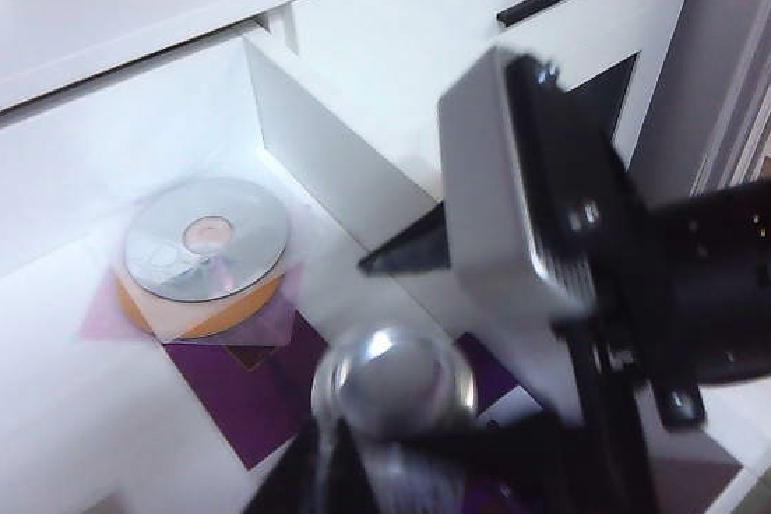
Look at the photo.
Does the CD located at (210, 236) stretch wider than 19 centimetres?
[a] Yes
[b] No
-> b
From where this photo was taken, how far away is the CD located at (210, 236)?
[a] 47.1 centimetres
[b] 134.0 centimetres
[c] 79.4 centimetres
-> a
